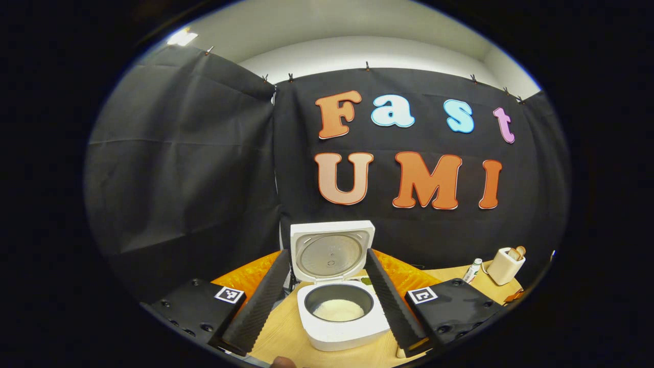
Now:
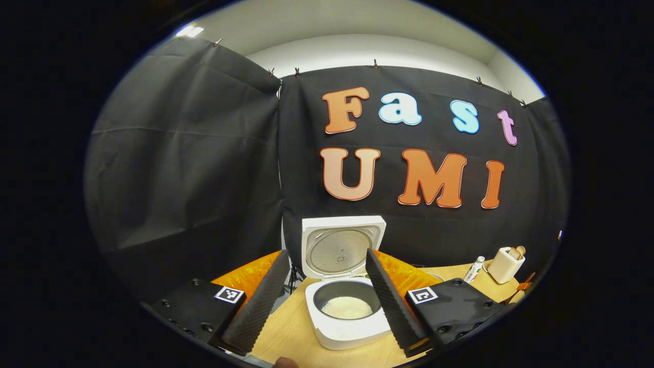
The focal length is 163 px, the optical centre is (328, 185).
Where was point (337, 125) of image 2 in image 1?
[330, 130]
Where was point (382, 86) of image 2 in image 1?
[374, 88]
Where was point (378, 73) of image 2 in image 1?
[370, 75]
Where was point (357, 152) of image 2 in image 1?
[351, 157]
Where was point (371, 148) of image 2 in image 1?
[364, 152]
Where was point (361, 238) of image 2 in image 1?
[350, 243]
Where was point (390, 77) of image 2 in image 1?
[382, 79]
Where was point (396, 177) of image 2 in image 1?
[390, 180]
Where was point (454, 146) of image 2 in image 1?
[449, 147]
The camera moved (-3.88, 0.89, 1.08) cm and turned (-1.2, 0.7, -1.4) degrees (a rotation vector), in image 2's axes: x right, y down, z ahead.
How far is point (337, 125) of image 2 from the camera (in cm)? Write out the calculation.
In image 1: (330, 130)
Lens distortion: too large to triangulate
Depth ≈ 82.5 cm
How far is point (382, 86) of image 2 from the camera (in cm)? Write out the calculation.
In image 1: (374, 88)
Lens distortion: too large to triangulate
Depth ≈ 71.4 cm
